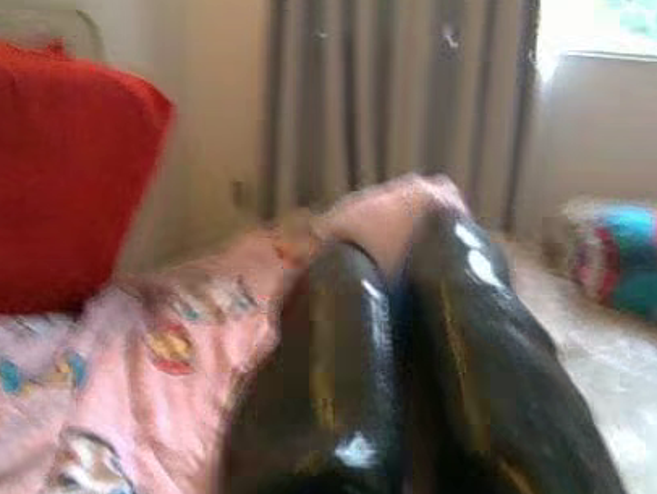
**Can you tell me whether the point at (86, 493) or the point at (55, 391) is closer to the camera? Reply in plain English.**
The point at (86, 493), by the look of it.

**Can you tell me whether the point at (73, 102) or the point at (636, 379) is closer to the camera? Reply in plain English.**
The point at (73, 102), by the look of it.

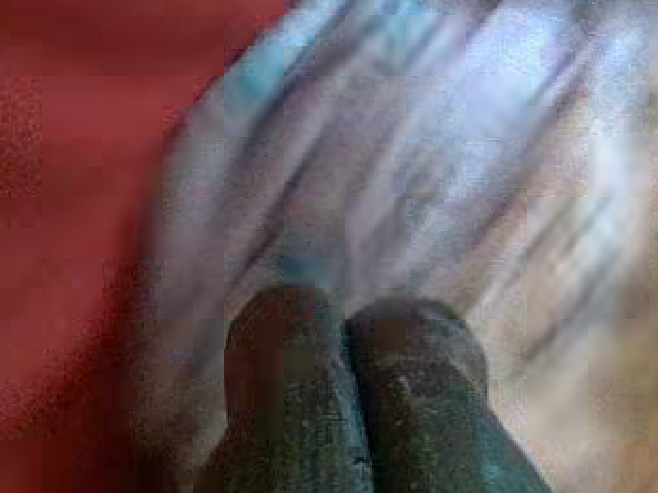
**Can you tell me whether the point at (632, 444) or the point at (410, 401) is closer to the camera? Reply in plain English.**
The point at (410, 401), by the look of it.

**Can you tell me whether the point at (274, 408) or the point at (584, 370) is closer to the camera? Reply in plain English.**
The point at (274, 408), by the look of it.

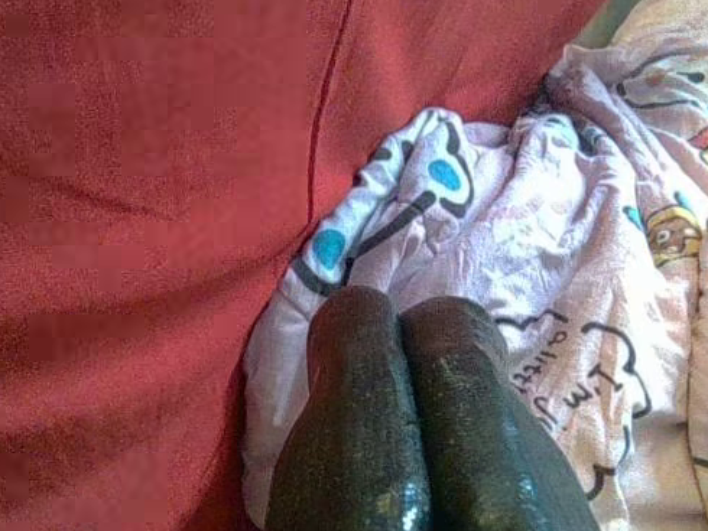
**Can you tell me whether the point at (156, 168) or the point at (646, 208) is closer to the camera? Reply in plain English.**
The point at (156, 168), by the look of it.

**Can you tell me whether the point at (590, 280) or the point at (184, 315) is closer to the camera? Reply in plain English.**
The point at (184, 315), by the look of it.

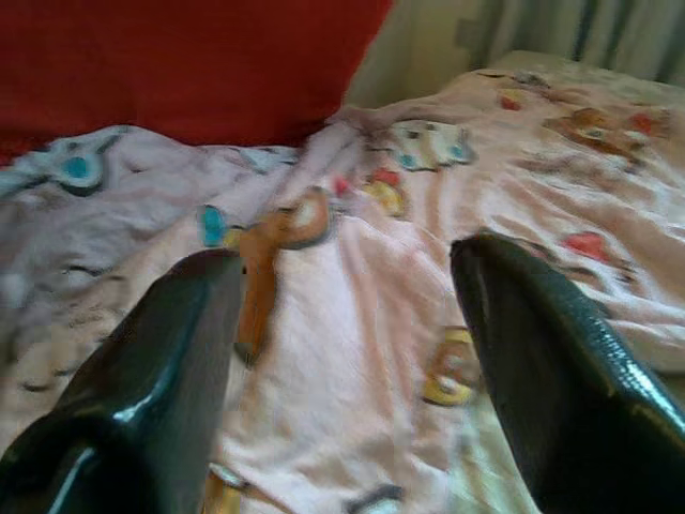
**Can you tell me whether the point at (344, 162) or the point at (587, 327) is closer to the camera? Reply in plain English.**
The point at (587, 327), by the look of it.

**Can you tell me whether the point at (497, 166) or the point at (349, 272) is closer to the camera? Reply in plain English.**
The point at (349, 272), by the look of it.

